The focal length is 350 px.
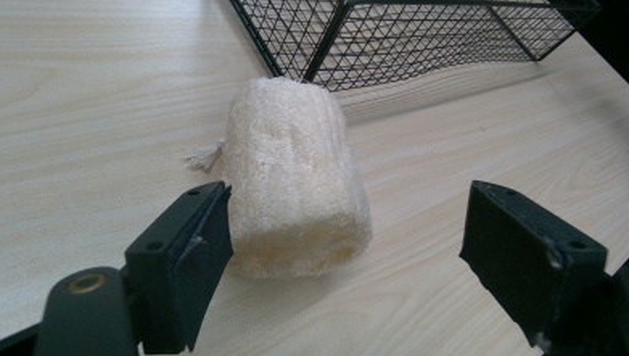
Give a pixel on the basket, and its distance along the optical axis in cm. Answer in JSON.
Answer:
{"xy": [422, 36], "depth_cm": 34.5}

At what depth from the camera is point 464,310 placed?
0.676 feet

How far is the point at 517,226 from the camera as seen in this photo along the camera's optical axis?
3.01 inches

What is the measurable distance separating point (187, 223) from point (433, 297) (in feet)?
0.558

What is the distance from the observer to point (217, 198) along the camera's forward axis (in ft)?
0.294

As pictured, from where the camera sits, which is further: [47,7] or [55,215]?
[47,7]

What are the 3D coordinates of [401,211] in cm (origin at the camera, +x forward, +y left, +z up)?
(22.5, -5.6, -2.2)

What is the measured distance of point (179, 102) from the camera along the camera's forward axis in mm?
201

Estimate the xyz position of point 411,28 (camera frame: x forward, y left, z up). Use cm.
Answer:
(34.7, -9.6, 14.9)

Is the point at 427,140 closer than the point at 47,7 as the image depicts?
No

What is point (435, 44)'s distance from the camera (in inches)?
13.76

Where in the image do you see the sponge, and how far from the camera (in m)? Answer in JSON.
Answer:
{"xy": [295, 181], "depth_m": 0.130}

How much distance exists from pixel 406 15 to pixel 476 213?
1.054 ft

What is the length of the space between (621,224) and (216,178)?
0.360 metres

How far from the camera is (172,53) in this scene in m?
0.217

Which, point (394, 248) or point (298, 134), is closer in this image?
point (298, 134)

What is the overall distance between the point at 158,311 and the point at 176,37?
0.204 metres

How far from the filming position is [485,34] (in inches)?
16.00

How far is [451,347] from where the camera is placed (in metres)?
0.191
